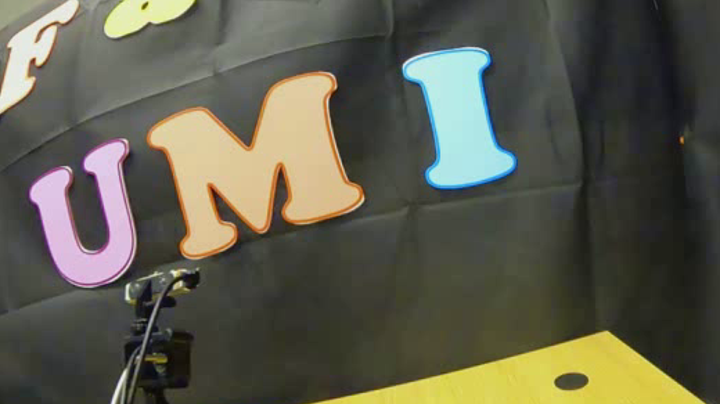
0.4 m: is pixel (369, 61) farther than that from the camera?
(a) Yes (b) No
a
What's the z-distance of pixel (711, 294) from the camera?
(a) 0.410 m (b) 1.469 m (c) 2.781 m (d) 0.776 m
d
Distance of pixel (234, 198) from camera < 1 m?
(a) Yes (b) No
a
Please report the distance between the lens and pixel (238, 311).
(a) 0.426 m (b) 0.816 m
b
